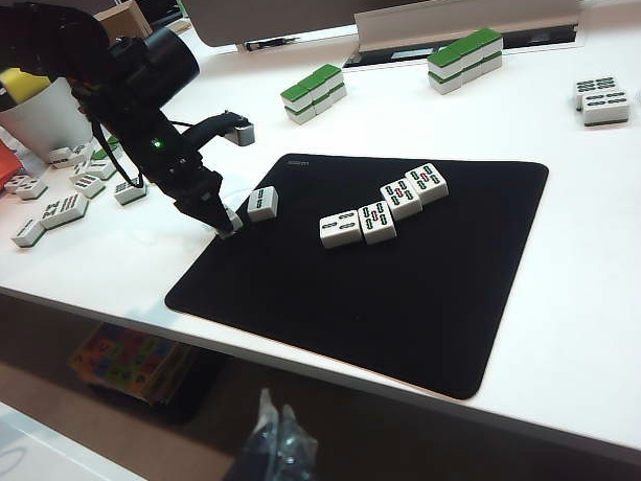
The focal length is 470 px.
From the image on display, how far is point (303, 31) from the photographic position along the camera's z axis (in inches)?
38.66

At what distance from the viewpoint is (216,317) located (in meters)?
0.51

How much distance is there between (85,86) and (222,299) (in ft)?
0.81

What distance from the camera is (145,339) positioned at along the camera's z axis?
142.8 cm

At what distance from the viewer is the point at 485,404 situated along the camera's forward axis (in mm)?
354

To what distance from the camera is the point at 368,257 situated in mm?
495

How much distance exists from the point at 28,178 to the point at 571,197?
0.91 meters

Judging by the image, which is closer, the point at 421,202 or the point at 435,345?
the point at 435,345

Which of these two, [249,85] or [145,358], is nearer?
[249,85]

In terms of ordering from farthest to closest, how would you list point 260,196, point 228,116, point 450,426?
point 450,426, point 260,196, point 228,116

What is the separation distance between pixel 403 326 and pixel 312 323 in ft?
0.29

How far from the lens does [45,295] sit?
0.64 metres

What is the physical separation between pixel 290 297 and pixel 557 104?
0.40 metres

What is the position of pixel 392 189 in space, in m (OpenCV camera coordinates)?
(0.080, -0.056, 0.526)

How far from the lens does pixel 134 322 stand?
55.0 cm

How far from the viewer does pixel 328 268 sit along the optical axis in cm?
50.3

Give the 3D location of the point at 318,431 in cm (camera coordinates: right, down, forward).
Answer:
(-0.5, 50.4, 126.3)

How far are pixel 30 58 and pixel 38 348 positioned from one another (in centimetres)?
178.9

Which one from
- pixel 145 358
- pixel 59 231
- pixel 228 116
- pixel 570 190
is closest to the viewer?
pixel 570 190

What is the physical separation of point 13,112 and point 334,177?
65.3cm

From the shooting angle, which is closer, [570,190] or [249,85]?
[570,190]

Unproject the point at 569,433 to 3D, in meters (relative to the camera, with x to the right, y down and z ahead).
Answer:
(0.168, 0.130, 0.323)

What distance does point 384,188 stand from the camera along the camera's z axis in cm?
53.3
